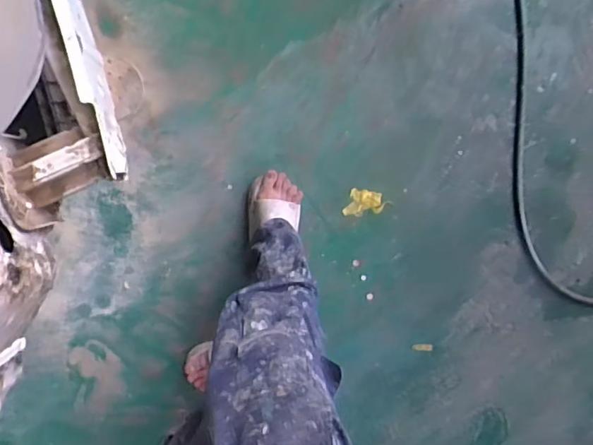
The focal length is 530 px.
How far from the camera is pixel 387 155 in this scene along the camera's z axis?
4.064ft

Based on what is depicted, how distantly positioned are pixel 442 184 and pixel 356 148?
0.22 meters

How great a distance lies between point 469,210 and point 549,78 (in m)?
0.37

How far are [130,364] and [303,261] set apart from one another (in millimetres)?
537

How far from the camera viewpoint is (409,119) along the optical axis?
123.6 cm

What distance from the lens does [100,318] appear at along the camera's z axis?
1209mm

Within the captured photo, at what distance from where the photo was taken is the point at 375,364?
127.8cm

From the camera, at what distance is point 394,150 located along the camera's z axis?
1.24 m

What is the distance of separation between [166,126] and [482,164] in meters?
0.73

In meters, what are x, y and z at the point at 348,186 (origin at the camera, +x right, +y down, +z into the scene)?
(0.121, -0.085, 1.235)

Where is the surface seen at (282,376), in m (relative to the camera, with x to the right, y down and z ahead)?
(-0.016, 0.178, 0.612)

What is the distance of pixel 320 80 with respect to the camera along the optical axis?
47.63 inches

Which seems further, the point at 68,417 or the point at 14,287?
the point at 68,417

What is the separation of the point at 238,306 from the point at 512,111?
0.82 metres

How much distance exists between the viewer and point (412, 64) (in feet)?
4.05

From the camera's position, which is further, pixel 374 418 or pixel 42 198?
pixel 374 418

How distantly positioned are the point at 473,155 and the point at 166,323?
0.81m

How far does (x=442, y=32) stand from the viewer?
4.050 ft

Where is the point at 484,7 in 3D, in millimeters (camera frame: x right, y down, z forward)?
(437, -499, 1228)

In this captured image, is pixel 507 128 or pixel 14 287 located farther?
pixel 507 128

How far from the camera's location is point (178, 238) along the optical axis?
121.4cm

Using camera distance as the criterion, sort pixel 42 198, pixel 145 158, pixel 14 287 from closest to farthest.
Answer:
pixel 14 287, pixel 42 198, pixel 145 158

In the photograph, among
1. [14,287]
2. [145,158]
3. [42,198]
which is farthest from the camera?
[145,158]
